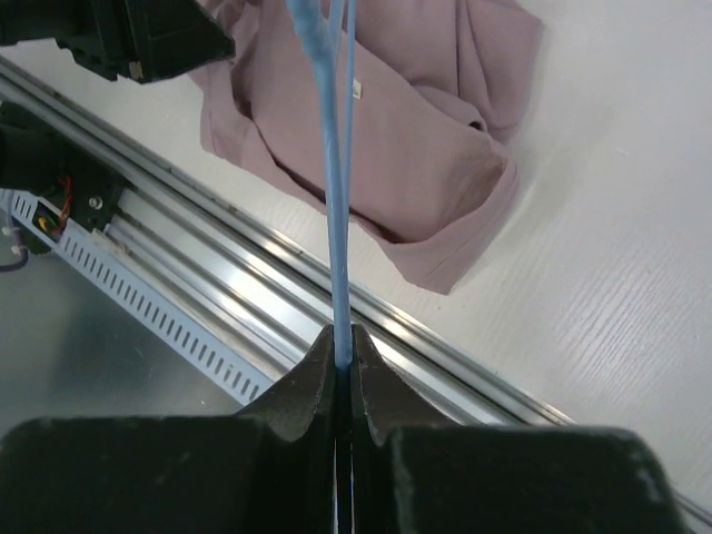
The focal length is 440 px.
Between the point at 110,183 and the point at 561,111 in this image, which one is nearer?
the point at 561,111

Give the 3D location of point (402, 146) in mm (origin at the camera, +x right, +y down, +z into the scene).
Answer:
(31, -84, 294)

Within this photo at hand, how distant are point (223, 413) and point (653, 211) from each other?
0.386 meters

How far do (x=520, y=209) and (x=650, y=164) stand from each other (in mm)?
84

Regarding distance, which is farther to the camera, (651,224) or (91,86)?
(91,86)

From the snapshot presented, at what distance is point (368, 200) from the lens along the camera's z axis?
32.4 cm

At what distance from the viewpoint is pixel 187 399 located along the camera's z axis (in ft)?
1.395

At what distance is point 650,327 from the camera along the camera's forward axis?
286mm

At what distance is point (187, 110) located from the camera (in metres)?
0.407

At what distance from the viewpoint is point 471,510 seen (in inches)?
1.16

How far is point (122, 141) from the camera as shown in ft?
1.440

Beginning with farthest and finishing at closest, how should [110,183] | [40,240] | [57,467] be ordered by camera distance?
[40,240]
[110,183]
[57,467]

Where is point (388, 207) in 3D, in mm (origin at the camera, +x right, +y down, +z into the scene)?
(24, -46, 317)

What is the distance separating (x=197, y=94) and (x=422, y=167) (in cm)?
24.3

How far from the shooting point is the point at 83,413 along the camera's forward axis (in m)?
0.476

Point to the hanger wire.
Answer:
(333, 200)

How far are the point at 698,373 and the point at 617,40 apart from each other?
222 millimetres

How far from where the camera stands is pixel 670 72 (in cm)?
27.3
